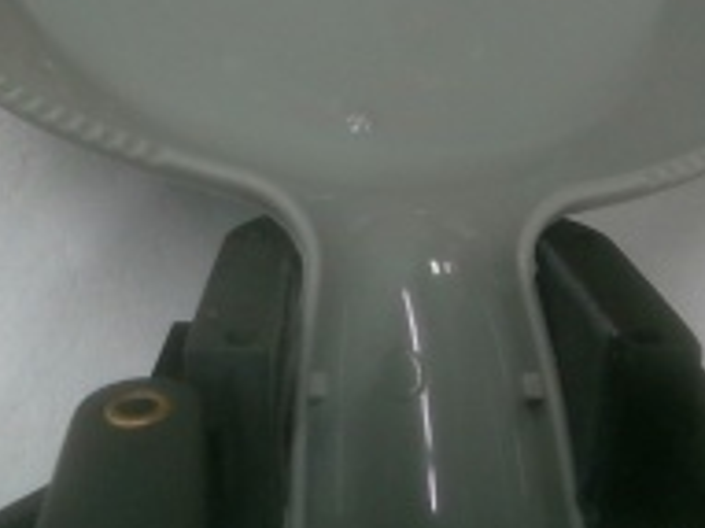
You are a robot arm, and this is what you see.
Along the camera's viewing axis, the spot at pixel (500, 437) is 8.0 centimeters out.
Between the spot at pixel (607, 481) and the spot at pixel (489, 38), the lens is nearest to the spot at pixel (607, 481).
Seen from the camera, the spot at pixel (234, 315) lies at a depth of 7.8 centimeters.
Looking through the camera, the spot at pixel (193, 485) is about 6.1 centimeters away.
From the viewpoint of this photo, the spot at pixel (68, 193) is 13.4 centimeters away.
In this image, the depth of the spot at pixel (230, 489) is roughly 7.4 centimeters.
